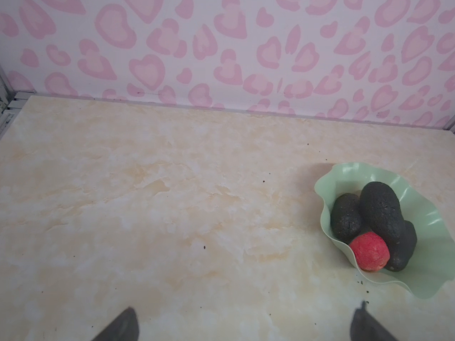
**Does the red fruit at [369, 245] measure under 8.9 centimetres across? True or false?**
True

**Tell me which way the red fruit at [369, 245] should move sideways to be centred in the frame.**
Left

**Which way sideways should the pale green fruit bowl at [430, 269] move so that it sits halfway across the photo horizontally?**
Left

